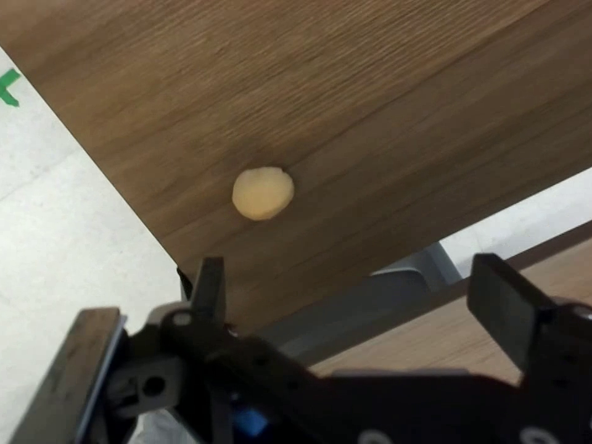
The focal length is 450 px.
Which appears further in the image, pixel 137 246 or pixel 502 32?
pixel 137 246

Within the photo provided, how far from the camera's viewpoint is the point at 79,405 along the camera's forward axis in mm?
82

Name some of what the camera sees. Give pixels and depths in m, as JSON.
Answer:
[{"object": "tan-brown plushie", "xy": [263, 193], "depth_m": 0.361}, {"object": "raised shelf", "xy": [422, 339], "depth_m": 0.326}]

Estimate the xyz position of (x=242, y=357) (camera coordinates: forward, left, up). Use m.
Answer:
(0.091, 0.011, -0.027)

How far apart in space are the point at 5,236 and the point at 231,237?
979 mm

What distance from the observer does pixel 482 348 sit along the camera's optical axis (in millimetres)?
334

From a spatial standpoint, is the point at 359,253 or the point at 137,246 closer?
the point at 359,253

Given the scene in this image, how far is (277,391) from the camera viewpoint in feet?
0.27

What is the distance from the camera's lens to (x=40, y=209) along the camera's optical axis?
1098 millimetres

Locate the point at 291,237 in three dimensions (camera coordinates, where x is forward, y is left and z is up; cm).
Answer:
(42.2, 0.5, -1.4)

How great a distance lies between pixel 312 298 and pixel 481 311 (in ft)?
1.00

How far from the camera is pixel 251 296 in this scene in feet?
1.47

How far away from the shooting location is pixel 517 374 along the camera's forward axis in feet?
1.14

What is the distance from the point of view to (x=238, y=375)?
86 millimetres

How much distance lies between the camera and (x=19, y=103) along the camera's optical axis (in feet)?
3.21

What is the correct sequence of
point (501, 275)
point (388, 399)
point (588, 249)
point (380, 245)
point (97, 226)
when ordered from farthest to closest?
point (97, 226)
point (380, 245)
point (588, 249)
point (501, 275)
point (388, 399)

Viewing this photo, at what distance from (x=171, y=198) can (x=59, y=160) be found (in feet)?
2.64
